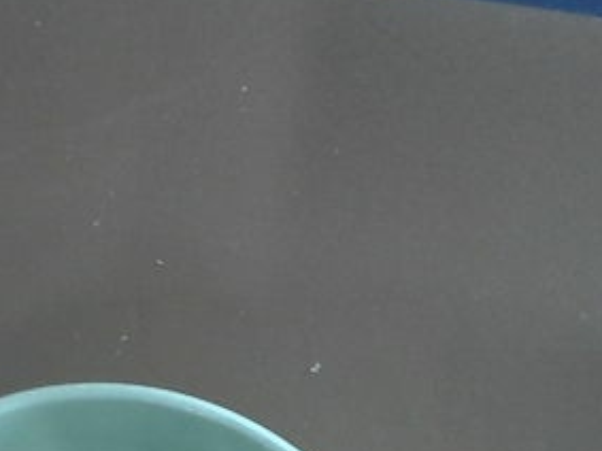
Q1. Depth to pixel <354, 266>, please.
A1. 24.4 cm.

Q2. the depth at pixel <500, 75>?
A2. 24.7 cm.

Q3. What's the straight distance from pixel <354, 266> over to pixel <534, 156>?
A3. 5.2 cm.

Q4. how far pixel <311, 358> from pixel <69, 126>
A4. 8.8 cm.

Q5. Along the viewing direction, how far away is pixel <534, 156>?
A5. 24.3 cm.

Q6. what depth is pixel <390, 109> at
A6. 24.9 cm.

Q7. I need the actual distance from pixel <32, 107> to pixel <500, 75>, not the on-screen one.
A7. 12.1 cm.

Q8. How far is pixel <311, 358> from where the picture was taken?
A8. 24.2 cm.

